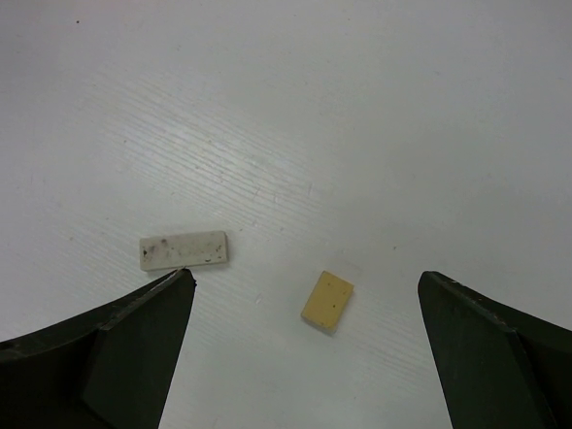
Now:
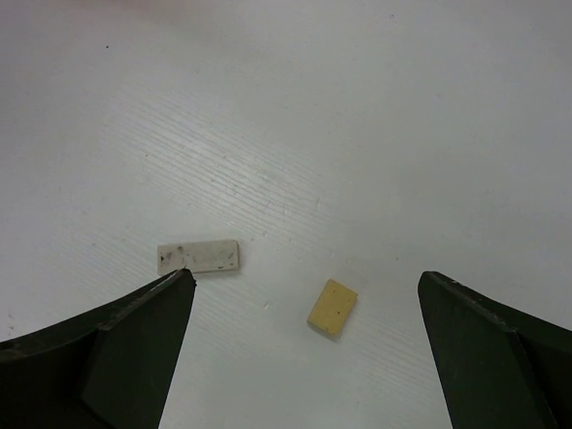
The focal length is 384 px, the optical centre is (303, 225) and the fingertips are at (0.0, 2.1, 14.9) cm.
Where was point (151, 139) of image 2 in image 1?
[129, 124]
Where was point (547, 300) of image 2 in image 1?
[545, 289]
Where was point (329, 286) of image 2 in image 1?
[323, 279]
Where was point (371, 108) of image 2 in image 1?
[365, 86]
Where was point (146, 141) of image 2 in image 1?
[124, 125]
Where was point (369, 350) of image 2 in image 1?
[366, 344]
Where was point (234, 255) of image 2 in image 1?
[222, 248]
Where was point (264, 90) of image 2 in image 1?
[251, 69]
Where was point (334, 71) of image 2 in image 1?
[326, 46]
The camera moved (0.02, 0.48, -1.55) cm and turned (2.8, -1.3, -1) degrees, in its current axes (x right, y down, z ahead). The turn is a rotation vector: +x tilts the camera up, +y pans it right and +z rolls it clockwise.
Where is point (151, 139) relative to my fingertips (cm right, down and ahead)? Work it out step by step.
Same point in image 1: (129, 124)
Lens distortion: small
Corrected for the turn = (129, 124) rotated by (-2.8, 1.3, 1) degrees = (143, 142)
Parallax in x = 143 - 151 = -8 px, too small to triangulate
Depth by eye: about 28.8 cm
Right of the camera = (x - centre x) * depth / focal length = (151 - 303) * 28.8 / 384 = -11.4 cm
Down from the camera = (y - centre y) * depth / focal length = (139 - 225) * 28.8 / 384 = -6.5 cm
From the fingertips = (right, down, depth) - fingertips = (-11.4, -6.5, 28.8) - (0.0, 2.1, 14.9) = (-11.4, -8.6, 13.9) cm
Between the fingers? no
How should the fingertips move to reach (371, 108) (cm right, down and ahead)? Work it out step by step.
Same point in image 1: (365, 86)
Lens distortion: small
Corrected for the turn = (365, 86) rotated by (-2.8, 1.3, 1) degrees = (375, 108)
Parallax in x = 375 - 371 = 4 px, too small to triangulate
Depth by eye: about 30.4 cm
Right of the camera = (x - centre x) * depth / focal length = (371 - 303) * 30.4 / 384 = 5.4 cm
Down from the camera = (y - centre y) * depth / focal length = (108 - 225) * 30.4 / 384 = -9.3 cm
From the fingertips = (right, down, depth) - fingertips = (5.4, -9.3, 30.4) - (0.0, 2.1, 14.9) = (5.4, -11.4, 15.5) cm
Between the fingers? no
